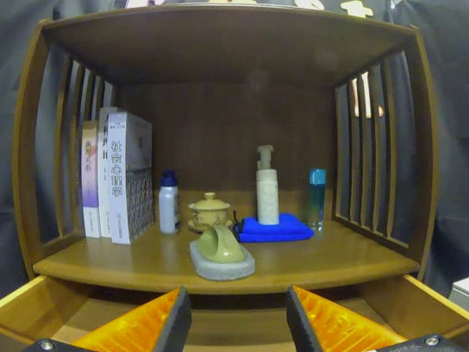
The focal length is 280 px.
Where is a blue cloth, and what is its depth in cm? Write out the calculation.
Position in the image: (291, 230)
Edges: (242, 229), (307, 226)
Span in the image = √((307 − 242)² + (229 − 226)²) = 65 px
Physical span ≈ 12.2 cm
Distance = focal length × physical span / span in the image = 280 × 12.2 / 65 = 52.6 cm
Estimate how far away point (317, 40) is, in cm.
38.5
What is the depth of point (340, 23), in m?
0.324
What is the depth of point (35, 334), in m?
0.229
